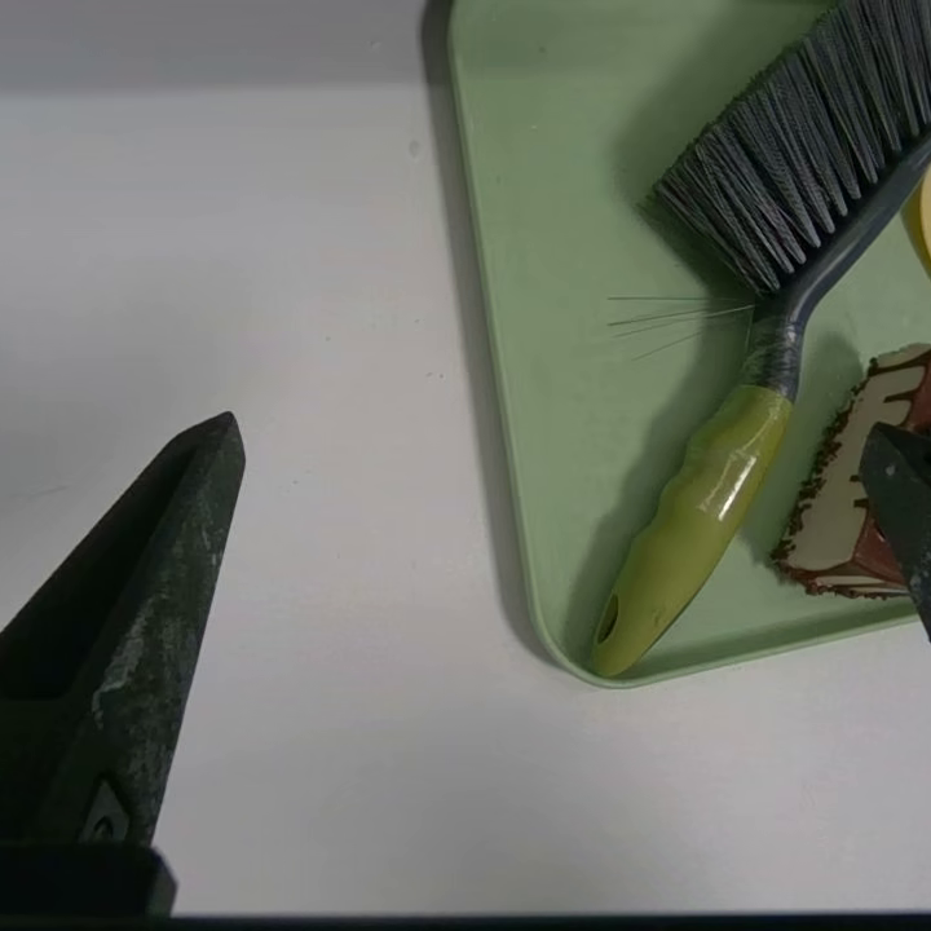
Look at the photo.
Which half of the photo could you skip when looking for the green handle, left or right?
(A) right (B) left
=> B
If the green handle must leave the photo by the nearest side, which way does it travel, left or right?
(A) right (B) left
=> A
